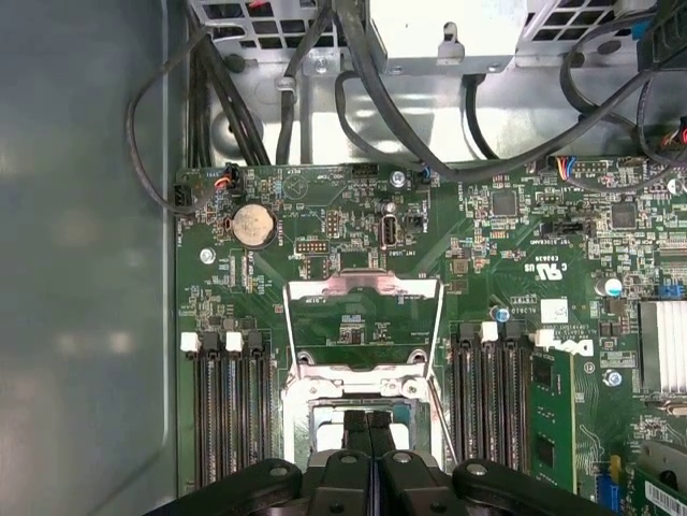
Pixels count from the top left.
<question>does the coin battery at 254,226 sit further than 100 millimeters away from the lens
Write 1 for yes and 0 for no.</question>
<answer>1</answer>
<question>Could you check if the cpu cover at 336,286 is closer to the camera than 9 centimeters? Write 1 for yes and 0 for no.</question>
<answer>0</answer>
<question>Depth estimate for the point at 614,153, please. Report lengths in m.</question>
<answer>0.221</answer>
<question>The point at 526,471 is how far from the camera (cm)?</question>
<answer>19.5</answer>
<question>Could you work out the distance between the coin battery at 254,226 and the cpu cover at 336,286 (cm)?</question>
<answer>4.8</answer>
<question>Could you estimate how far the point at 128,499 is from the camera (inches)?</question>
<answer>6.5</answer>
